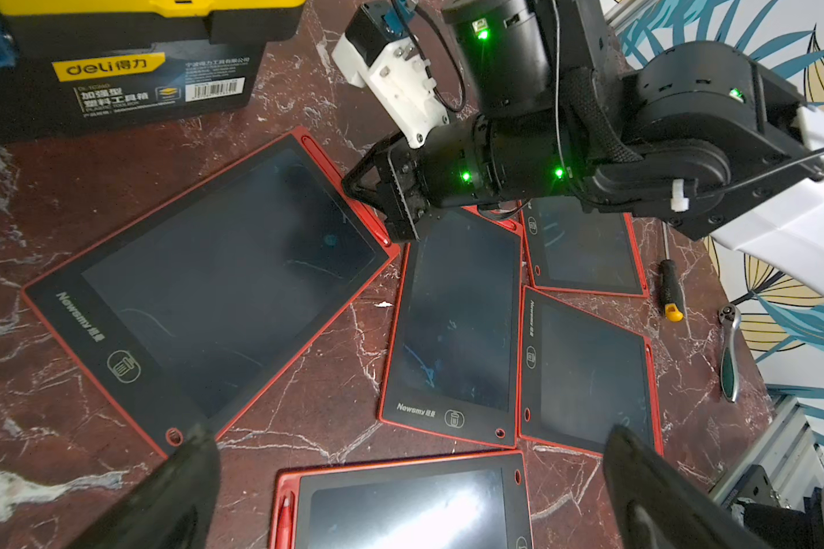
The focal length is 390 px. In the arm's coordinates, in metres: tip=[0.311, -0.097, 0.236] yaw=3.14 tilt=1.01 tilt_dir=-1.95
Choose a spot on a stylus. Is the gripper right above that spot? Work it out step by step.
Stylus: pixel (283, 538)
Where the gripper would land: (252, 425)
Error right in the picture: about 0.029 m
Error up in the picture: about -0.063 m
Picture right, in the arm's axes = (cos(yaw), sin(yaw)) = (cos(3.14), sin(3.14)) = (-1.000, 0.002)
Picture up, in the arm's axes = (-sin(yaw), cos(yaw)) = (-0.002, -1.000)
Move = error right * picture right + error up * picture up = 0.029 * (-1.000, 0.002) + (-0.063) * (-0.002, -1.000) = (-0.029, 0.063) m
Goal = tip + move = (0.311, -0.097) + (-0.029, 0.063) = (0.282, -0.034) m
Length of the move = sqrt((-0.029)^2 + 0.063^2) = 0.069 m
Lined up (within 0.02 m)? 0.069 >= 0.02, so no
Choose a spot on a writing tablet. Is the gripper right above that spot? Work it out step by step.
Writing tablet: pixel (187, 307)
Where the gripper would land: (252, 425)
Error right in the picture: about -0.054 m
Error up in the picture: about 0.069 m
Picture right, in the arm's axes = (cos(yaw), sin(yaw)) = (cos(3.14), sin(3.14)) = (-1.000, 0.002)
Picture up, in the arm's axes = (-sin(yaw), cos(yaw)) = (-0.002, -1.000)
Move = error right * picture right + error up * picture up = -0.054 * (-1.000, 0.002) + 0.069 * (-0.002, -1.000) = (0.054, -0.069) m
Goal = tip + move = (0.311, -0.097) + (0.054, -0.069) = (0.365, -0.166) m
Length of the move = sqrt(0.054^2 + (-0.069)^2) = 0.088 m
Lined up (within 0.02 m)? 0.088 >= 0.02, so no
